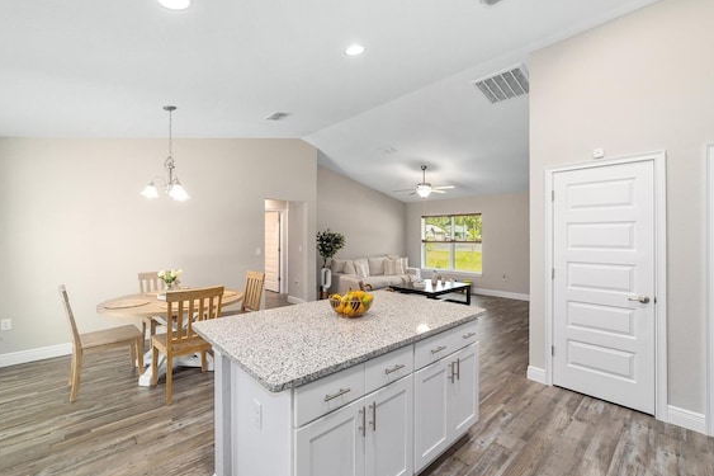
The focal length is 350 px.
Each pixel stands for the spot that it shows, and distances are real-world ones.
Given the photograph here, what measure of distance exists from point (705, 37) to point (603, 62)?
0.62 metres

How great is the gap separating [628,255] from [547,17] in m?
1.99

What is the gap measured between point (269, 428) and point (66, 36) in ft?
8.33

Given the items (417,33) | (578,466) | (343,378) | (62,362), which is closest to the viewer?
(343,378)

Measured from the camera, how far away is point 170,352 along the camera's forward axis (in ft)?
10.1

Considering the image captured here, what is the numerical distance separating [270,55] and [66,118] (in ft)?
7.72

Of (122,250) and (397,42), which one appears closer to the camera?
(397,42)

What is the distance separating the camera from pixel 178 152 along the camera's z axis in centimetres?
491

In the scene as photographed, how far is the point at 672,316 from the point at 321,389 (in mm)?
2786

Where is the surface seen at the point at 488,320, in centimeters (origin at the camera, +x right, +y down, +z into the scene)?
(216, 134, 581)

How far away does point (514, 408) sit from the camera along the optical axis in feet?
9.51

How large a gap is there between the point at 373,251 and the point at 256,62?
22.6 feet

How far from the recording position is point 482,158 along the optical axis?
6.15 meters

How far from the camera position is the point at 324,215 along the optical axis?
8.30 metres

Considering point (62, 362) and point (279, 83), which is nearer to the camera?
point (279, 83)

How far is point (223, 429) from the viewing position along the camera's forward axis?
1.88m

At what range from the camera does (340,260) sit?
823cm

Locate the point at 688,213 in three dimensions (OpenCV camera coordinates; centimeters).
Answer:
(243, -18, 257)

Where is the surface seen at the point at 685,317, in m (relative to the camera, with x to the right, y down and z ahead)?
(2.43, 0.59, 2.60)

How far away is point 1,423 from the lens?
2747mm

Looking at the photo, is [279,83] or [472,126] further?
[472,126]

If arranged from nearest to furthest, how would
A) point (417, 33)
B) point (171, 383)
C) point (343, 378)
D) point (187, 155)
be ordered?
point (343, 378) < point (417, 33) < point (171, 383) < point (187, 155)

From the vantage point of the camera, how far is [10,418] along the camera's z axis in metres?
2.82
